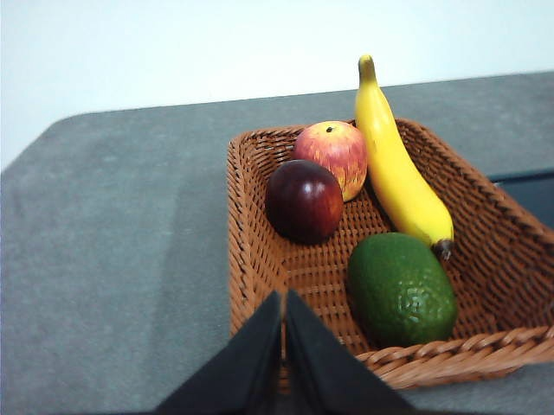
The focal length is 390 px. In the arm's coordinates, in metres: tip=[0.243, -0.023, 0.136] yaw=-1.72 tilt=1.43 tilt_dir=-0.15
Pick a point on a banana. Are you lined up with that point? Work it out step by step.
Banana: at (395, 169)
Where the gripper would land if it went straight down: below the picture
Gap right in the picture ≈ 0.095 m
Gap up in the picture ≈ 0.222 m
Picture right, in the arm's axes = (cos(yaw), sin(yaw)) = (cos(-1.72), sin(-1.72)) = (-0.149, -0.989)
Picture up, in the arm's axes = (-sin(yaw), cos(yaw)) = (0.989, -0.149)
Move = gap right · picture right + gap up · picture up = 0.095 · (-0.149, -0.989) + 0.222 · (0.989, -0.149) = (0.205, -0.127) m
New position = tip + move = (0.243, -0.023) + (0.205, -0.127) = (0.448, -0.150) m
Length of the move = √(0.205² + (-0.127)²) = 0.241 m
Lined up (within 0.02 m)? 0.241 ≥ 0.02, so no
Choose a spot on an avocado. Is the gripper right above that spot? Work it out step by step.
Avocado: at (402, 290)
Where the gripper would land if it went straight down: below the picture
Gap right in the picture ≈ 0.063 m
Gap up in the picture ≈ 0.074 m
Picture right, in the arm's axes = (cos(yaw), sin(yaw)) = (cos(-1.72), sin(-1.72)) = (-0.149, -0.989)
Picture up, in the arm's axes = (-sin(yaw), cos(yaw)) = (0.989, -0.149)
Move = gap right · picture right + gap up · picture up = 0.063 · (-0.149, -0.989) + 0.074 · (0.989, -0.149) = (0.064, -0.073) m
New position = tip + move = (0.243, -0.023) + (0.064, -0.073) = (0.307, -0.096) m
Length of the move = √(0.064² + (-0.073)²) = 0.097 m
Lined up (within 0.02 m)? 0.097 ≥ 0.02, so no
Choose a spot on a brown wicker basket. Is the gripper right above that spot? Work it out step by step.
Brown wicker basket: at (252, 260)
Where the gripper would land if it went straight down: below the picture
Gap right in the picture ≈ -0.022 m
Gap up in the picture ≈ 0.099 m
Picture right, in the arm's axes = (cos(yaw), sin(yaw)) = (cos(-1.72), sin(-1.72)) = (-0.149, -0.989)
Picture up, in the arm's axes = (-sin(yaw), cos(yaw)) = (0.989, -0.149)
Move = gap right · picture right + gap up · picture up = -0.022 · (-0.149, -0.989) + 0.099 · (0.989, -0.149) = (0.101, 0.007) m
New position = tip + move = (0.243, -0.023) + (0.101, 0.007) = (0.344, -0.016) m
Length of the move = √(0.101² + 0.007²) = 0.101 m
Lined up (within 0.02 m)? 0.101 ≥ 0.02, so no
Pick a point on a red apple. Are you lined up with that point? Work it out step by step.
Red apple: at (333, 154)
Where the gripper would land if it went straight down: below the picture
Gap right in the picture ≈ 0.041 m
Gap up in the picture ≈ 0.223 m
Picture right, in the arm's axes = (cos(yaw), sin(yaw)) = (cos(-1.72), sin(-1.72)) = (-0.149, -0.989)
Picture up, in the arm's axes = (-sin(yaw), cos(yaw)) = (0.989, -0.149)
Move = gap right · picture right + gap up · picture up = 0.041 · (-0.149, -0.989) + 0.223 · (0.989, -0.149) = (0.214, -0.074) m
New position = tip + move = (0.243, -0.023) + (0.214, -0.074) = (0.457, -0.097) m
Length of the move = √(0.214² + (-0.074)²) = 0.226 m
Lined up (within 0.02 m)? 0.226 ≥ 0.02, so no
